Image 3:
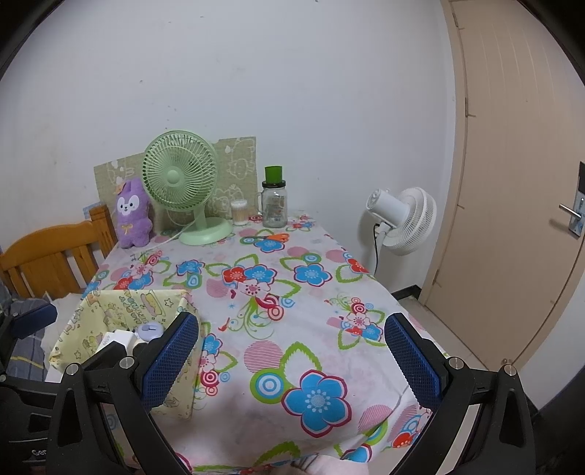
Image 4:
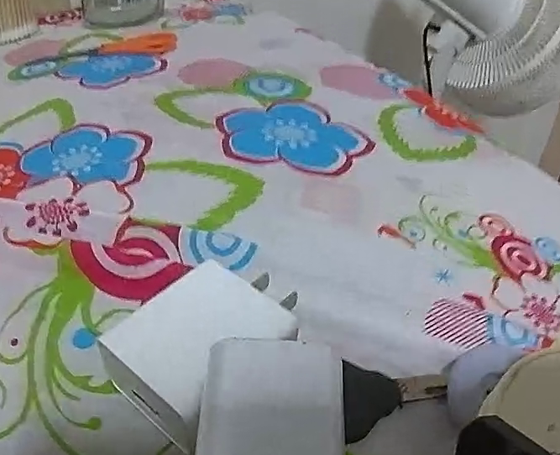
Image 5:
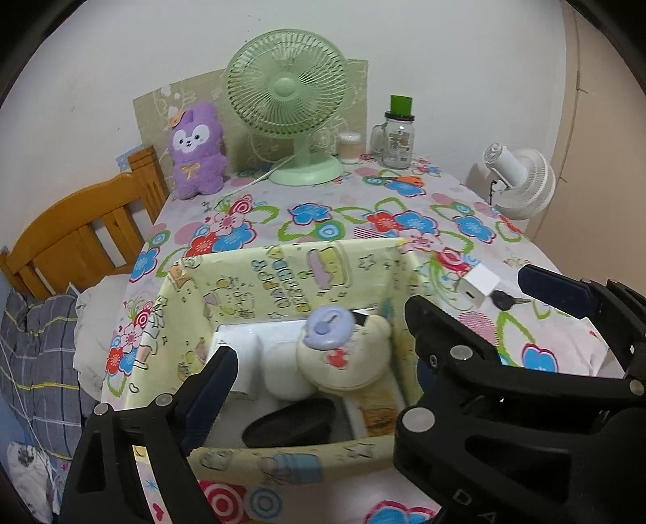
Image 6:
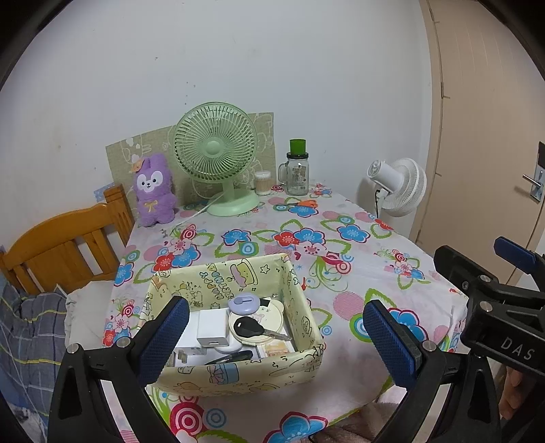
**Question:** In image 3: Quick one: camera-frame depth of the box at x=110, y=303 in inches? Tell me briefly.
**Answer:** Roughly 10.6 inches.

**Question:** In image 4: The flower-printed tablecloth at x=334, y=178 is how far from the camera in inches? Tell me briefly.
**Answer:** 9.7 inches, roughly.

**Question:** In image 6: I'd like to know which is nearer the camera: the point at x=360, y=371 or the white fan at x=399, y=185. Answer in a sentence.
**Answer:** I'd say the point at x=360, y=371.

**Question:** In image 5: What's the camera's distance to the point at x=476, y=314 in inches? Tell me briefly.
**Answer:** 9.8 inches, roughly.

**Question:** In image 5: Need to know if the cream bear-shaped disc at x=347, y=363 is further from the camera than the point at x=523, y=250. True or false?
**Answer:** false

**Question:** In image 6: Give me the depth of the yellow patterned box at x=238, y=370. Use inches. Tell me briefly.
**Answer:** 6.1 inches from the camera.

